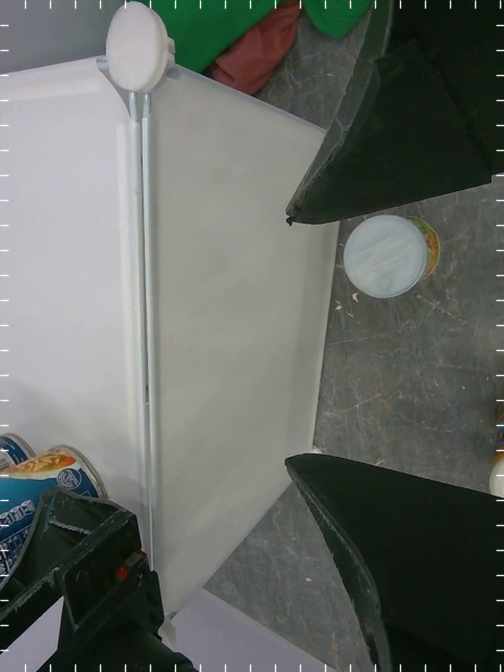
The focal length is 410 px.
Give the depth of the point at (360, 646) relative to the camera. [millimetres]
Its depth is about 610 mm.

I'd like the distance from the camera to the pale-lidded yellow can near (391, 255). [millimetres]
About 369 mm from the camera.

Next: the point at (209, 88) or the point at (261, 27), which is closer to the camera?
The point at (209, 88), it seems.

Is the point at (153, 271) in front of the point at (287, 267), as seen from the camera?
yes

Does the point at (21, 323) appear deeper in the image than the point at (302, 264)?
no

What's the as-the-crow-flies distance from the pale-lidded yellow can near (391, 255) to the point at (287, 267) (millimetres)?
They're about 94 mm apart.

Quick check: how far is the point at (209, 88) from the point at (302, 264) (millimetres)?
They're about 197 mm apart.

